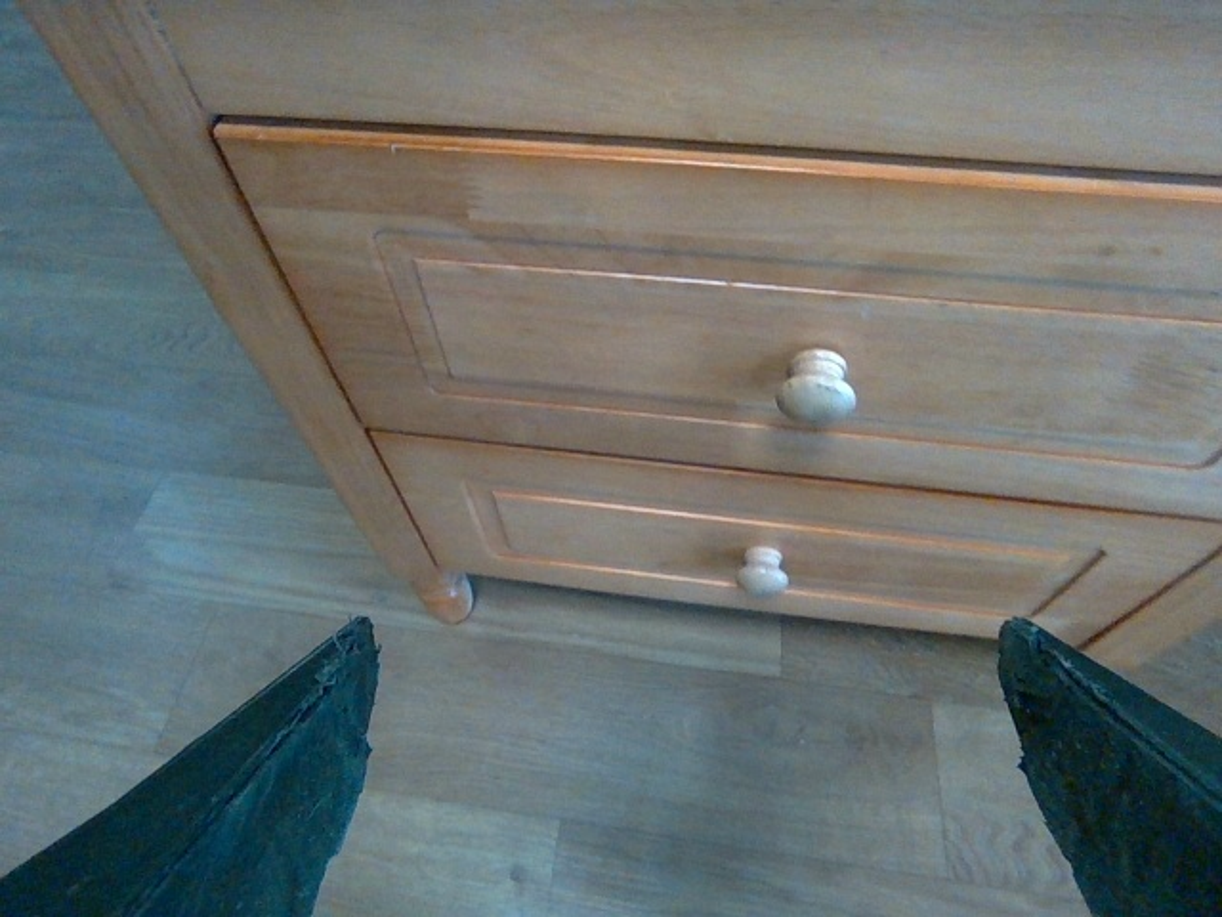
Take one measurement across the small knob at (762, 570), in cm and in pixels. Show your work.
Physical span ≈ 2.5 cm
Edges: (762, 545), (762, 597)
Apparent span = 597 - 545 = 52 px
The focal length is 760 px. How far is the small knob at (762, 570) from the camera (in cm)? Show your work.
Distance = focal length × physical span / apparent span = 760 × 2.5 / 52 = 36.5 cm
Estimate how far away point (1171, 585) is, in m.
0.345
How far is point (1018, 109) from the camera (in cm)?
17.4
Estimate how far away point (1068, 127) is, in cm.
17.6
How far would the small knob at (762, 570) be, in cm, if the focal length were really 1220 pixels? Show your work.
Distance = focal length × physical span / apparent span = 1220 × 2.5 / 52 = 58.7 cm
